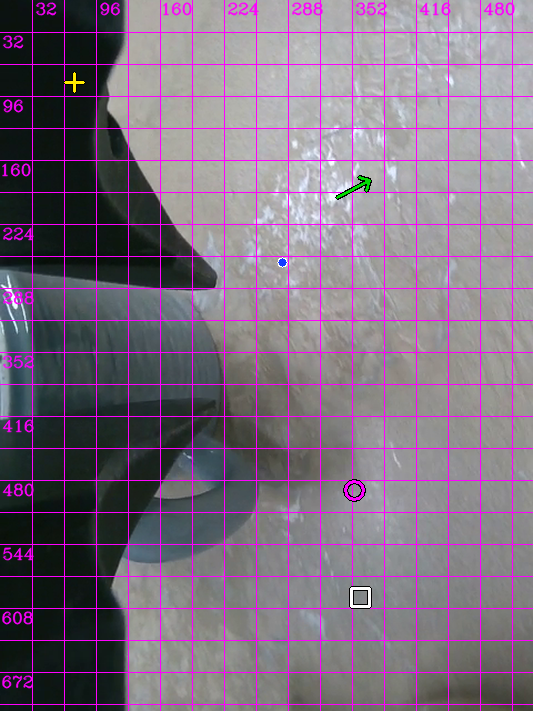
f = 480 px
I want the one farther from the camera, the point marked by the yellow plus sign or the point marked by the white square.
The point marked by the white square
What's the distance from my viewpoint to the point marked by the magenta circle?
About 16.2 cm
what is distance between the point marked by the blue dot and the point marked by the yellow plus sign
About 14.3 cm
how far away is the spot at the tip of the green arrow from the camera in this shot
About 15.8 cm
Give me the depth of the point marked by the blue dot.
About 17.8 cm
